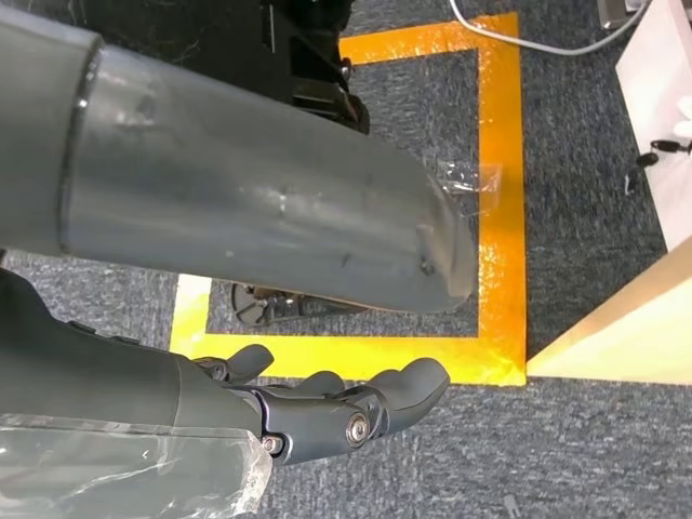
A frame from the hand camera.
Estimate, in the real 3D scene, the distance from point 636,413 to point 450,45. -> 64.4 cm
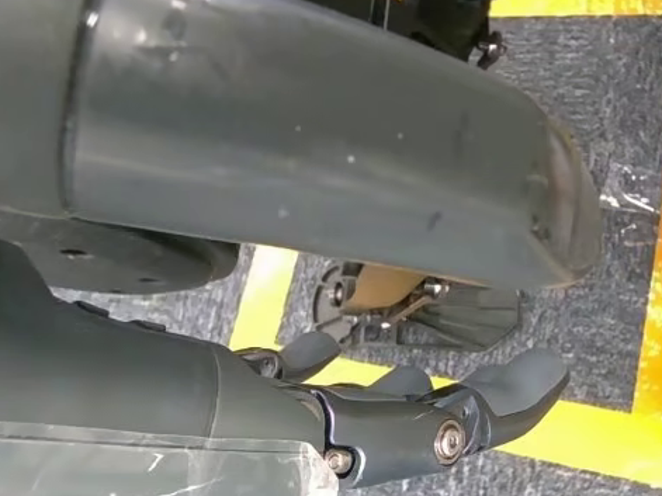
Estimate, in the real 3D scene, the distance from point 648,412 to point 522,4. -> 55.7 cm
